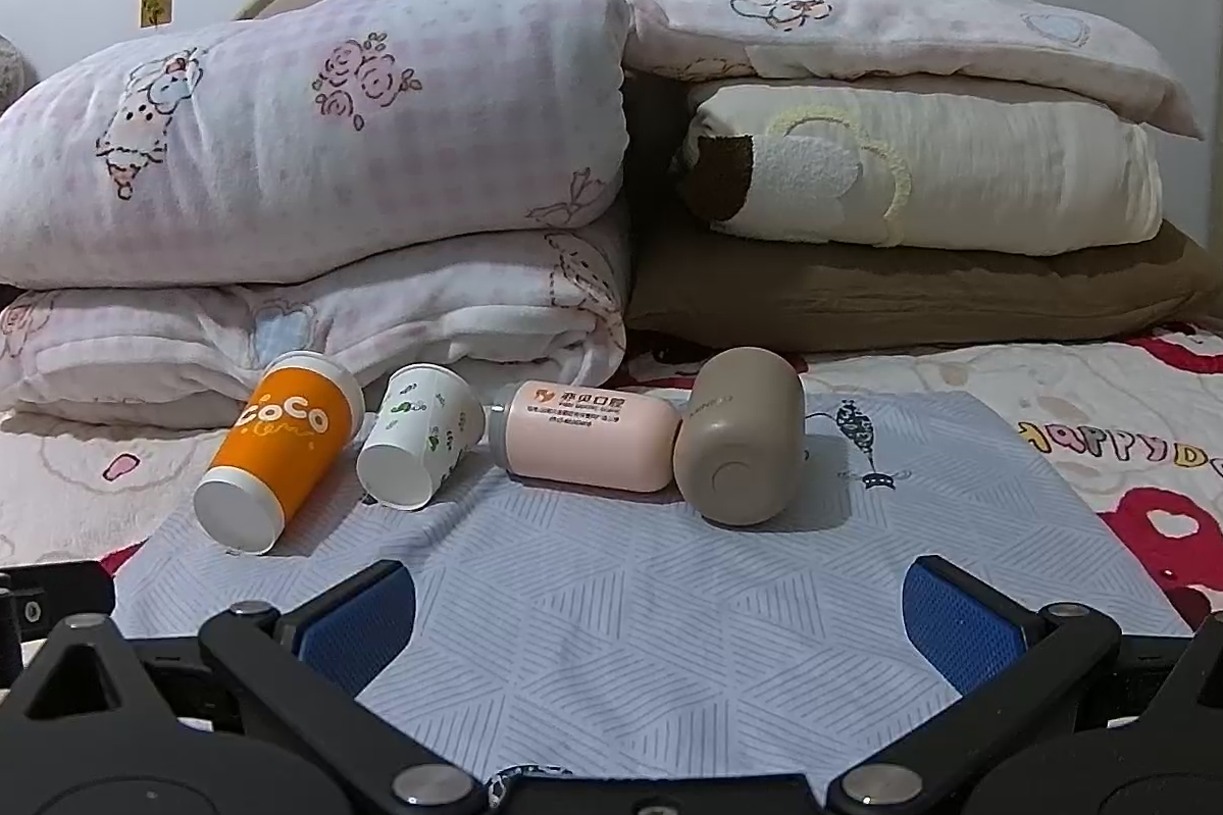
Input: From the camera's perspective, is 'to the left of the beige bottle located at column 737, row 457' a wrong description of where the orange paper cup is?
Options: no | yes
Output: no
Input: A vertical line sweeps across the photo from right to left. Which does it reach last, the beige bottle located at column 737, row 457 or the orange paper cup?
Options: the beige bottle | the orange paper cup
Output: the orange paper cup
